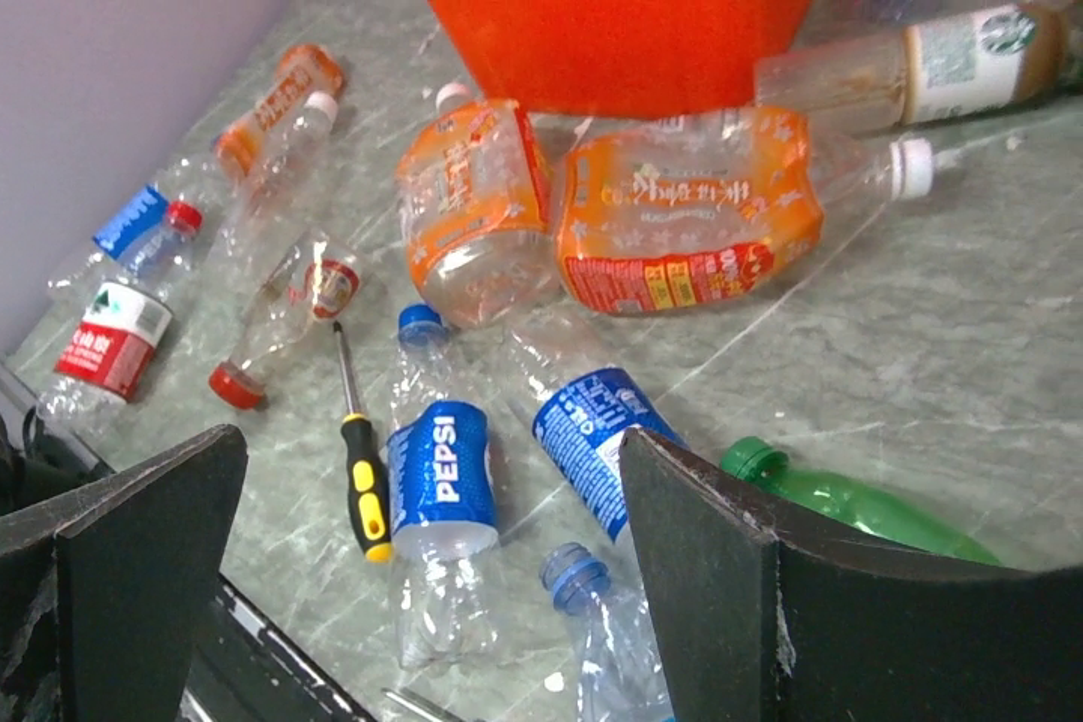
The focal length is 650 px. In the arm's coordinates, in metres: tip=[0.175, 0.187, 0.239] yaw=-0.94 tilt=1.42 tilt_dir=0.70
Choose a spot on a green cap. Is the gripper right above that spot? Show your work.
Green cap: at (752, 459)
Going straight down, the gripper lands at: (645, 607)
Error right in the picture ≈ 0.066 m
Error up in the picture ≈ 0.057 m
Picture right, in the arm's axes = (cos(yaw), sin(yaw)) = (cos(-0.94), sin(-0.94)) = (0.590, -0.808)
Picture up, in the arm's axes = (-sin(yaw), cos(yaw)) = (0.808, 0.590)
Move = error right × picture right + error up × picture up = 0.066 × (0.590, -0.808) + 0.057 × (0.808, 0.590) = (0.085, -0.020) m
New position = tip + move = (0.175, 0.187) + (0.085, -0.020) = (0.260, 0.167) m
Distance to move = √(0.085² + (-0.020)²) = 0.087 m
Lined up (within 0.02 m)? 0.087 ≥ 0.02, so no
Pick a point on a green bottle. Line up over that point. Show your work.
Green bottle: at (841, 497)
Going straight down, the gripper lands at: (645, 607)
Error right in the picture ≈ 0.096 m
Error up in the picture ≈ 0.028 m
Picture right, in the arm's axes = (cos(yaw), sin(yaw)) = (cos(-0.94), sin(-0.94)) = (0.590, -0.808)
Picture up, in the arm's axes = (-sin(yaw), cos(yaw)) = (0.808, 0.590)
Move = error right × picture right + error up × picture up = 0.096 × (0.590, -0.808) + 0.028 × (0.808, 0.590) = (0.079, -0.061) m
New position = tip + move = (0.175, 0.187) + (0.079, -0.061) = (0.254, 0.126) m
Distance to move = √(0.079² + (-0.061)²) = 0.100 m
Lined up already (within 0.02 m)? 0.100 ≥ 0.02, so no
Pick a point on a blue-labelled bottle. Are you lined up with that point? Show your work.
Blue-labelled bottle: at (438, 442)
Going straight down, the gripper lands at: (645, 607)
Error right in the picture ≈ -0.092 m
Error up in the picture ≈ 0.087 m
Picture right, in the arm's axes = (cos(yaw), sin(yaw)) = (cos(-0.94), sin(-0.94)) = (0.590, -0.808)
Picture up, in the arm's axes = (-sin(yaw), cos(yaw)) = (0.808, 0.590)
Move = error right × picture right + error up × picture up = -0.092 × (0.590, -0.808) + 0.087 × (0.808, 0.590) = (0.016, 0.126) m
New position = tip + move = (0.175, 0.187) + (0.016, 0.126) = (0.191, 0.313) m
Distance to move = √(0.016² + 0.126²) = 0.127 m
Lined up (within 0.02 m)? 0.127 ≥ 0.02, so no
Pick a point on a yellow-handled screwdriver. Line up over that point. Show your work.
Yellow-handled screwdriver: at (367, 473)
Going straight down, the gripper lands at: (645, 607)
Error right in the picture ≈ -0.152 m
Error up in the picture ≈ 0.086 m
Picture right, in the arm's axes = (cos(yaw), sin(yaw)) = (cos(-0.94), sin(-0.94)) = (0.590, -0.808)
Picture up, in the arm's axes = (-sin(yaw), cos(yaw)) = (0.808, 0.590)
Move = error right × picture right + error up × picture up = -0.152 × (0.590, -0.808) + 0.086 × (0.808, 0.590) = (-0.020, 0.174) m
New position = tip + move = (0.175, 0.187) + (-0.020, 0.174) = (0.155, 0.361) m
Distance to move = √((-0.020)² + 0.174²) = 0.175 m
Lined up already (within 0.02 m)? 0.175 ≥ 0.02, so no
